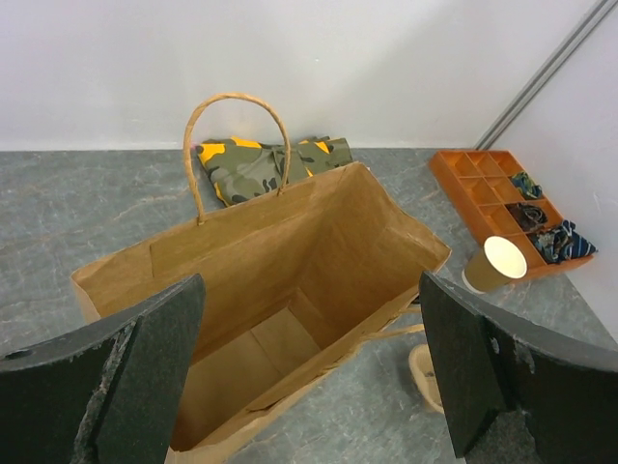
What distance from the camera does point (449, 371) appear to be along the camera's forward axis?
0.384ft

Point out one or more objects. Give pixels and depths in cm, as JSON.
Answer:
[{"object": "empty bag", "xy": [290, 280], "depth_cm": 50.8}]

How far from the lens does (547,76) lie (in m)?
0.893

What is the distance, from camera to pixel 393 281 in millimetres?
393

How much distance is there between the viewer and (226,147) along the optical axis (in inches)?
27.80

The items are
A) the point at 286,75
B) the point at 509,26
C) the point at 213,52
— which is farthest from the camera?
the point at 509,26

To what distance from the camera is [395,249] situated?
0.370 metres

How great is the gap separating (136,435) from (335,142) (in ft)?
2.419

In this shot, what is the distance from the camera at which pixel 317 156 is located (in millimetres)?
762

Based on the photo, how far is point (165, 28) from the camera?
546mm

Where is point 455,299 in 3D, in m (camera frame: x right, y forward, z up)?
(0.042, 0.113, -0.020)

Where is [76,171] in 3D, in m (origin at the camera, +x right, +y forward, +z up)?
(-0.391, 0.617, 0.102)

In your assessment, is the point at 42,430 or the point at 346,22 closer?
the point at 42,430

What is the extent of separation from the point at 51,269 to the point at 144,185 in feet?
0.646

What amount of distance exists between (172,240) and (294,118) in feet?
1.831

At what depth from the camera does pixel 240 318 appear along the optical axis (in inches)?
19.15

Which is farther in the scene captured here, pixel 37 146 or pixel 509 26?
pixel 509 26

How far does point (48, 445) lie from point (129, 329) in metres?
0.029
